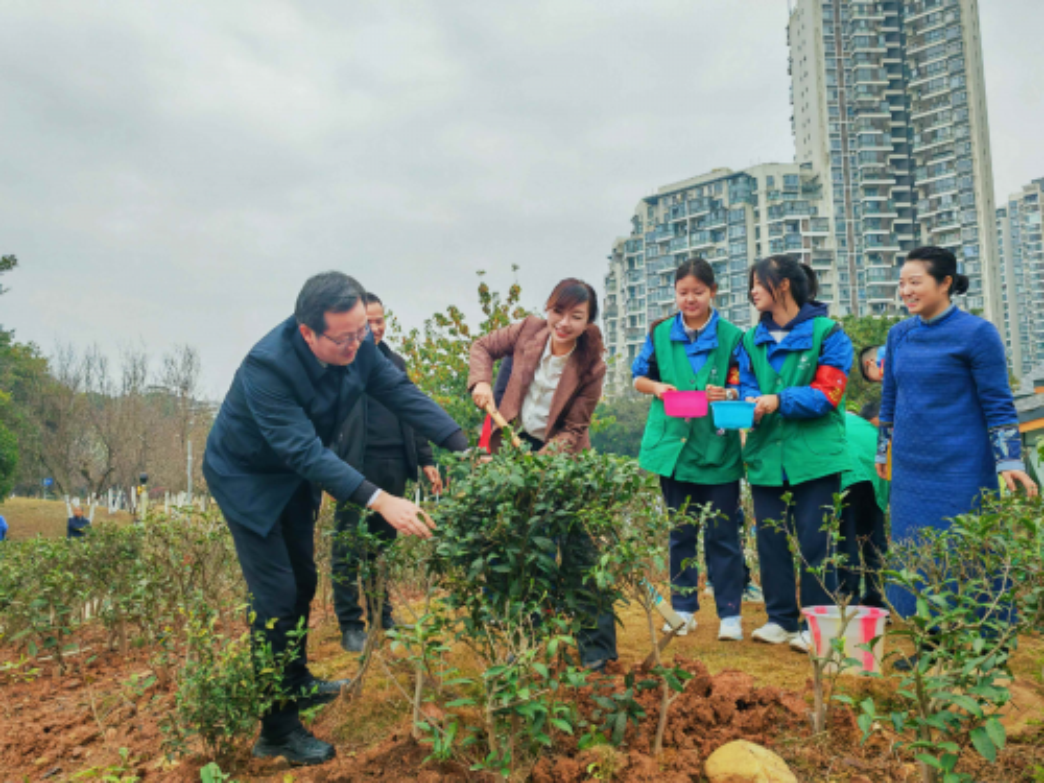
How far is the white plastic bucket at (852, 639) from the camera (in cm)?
286.9
